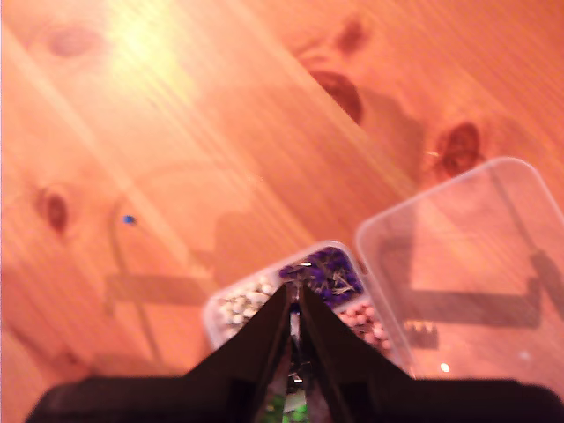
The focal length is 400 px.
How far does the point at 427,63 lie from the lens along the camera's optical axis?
170 mm

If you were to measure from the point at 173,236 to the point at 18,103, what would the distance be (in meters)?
0.107

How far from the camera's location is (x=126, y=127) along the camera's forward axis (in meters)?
0.191

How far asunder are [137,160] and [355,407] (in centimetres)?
16.0

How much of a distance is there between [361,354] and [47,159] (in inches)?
7.18

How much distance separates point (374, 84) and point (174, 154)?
3.76 inches

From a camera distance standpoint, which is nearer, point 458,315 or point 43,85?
point 458,315

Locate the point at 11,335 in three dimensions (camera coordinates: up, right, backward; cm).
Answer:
(-5.9, -13.4, -19.4)

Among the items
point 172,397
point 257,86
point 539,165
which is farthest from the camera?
point 257,86

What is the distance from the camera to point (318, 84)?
17.7 cm

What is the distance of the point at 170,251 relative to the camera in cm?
18.4

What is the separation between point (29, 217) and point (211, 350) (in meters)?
0.111

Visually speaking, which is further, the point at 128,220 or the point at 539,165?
the point at 128,220

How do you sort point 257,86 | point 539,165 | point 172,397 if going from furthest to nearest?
point 257,86 → point 539,165 → point 172,397

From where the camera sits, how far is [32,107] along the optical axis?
19.9cm

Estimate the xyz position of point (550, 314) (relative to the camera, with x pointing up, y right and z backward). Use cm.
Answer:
(-3.9, 10.3, -15.7)

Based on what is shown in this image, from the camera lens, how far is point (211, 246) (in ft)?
0.593

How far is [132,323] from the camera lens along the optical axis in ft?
0.606

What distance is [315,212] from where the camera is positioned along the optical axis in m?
0.174

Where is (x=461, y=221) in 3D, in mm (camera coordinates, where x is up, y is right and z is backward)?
(-3, 71, -164)

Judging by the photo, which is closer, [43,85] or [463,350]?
[463,350]

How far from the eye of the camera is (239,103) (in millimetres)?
182

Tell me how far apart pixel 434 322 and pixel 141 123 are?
158 mm
